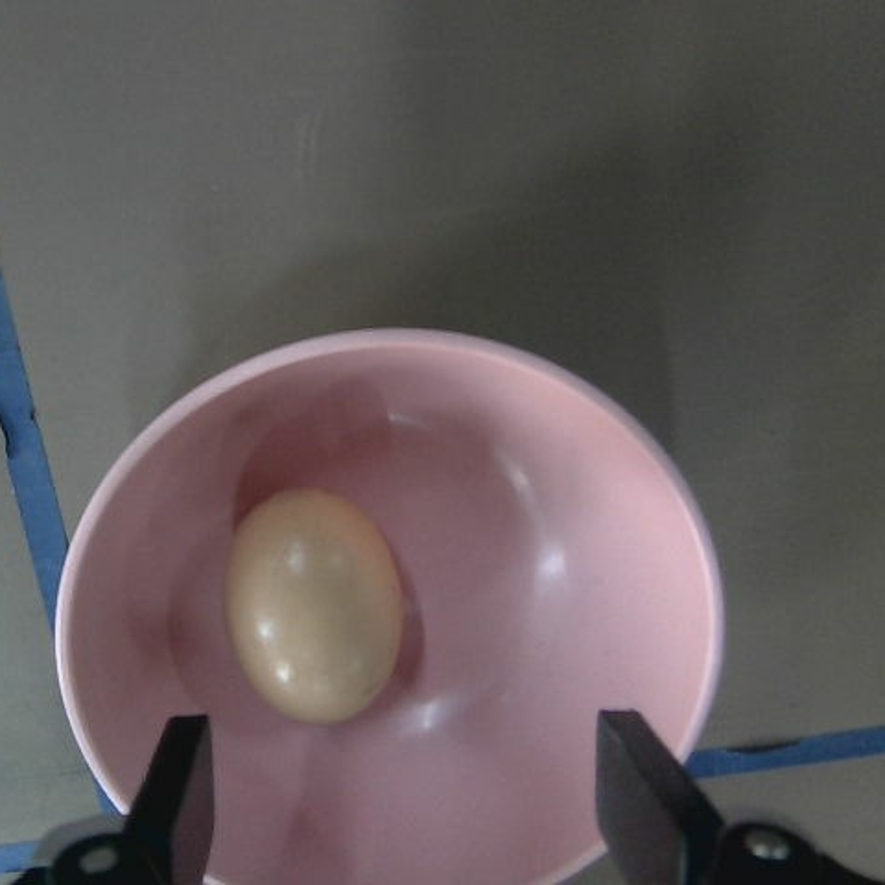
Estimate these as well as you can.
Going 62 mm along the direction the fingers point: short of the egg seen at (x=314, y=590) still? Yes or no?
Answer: No
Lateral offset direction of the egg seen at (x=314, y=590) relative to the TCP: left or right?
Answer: Left
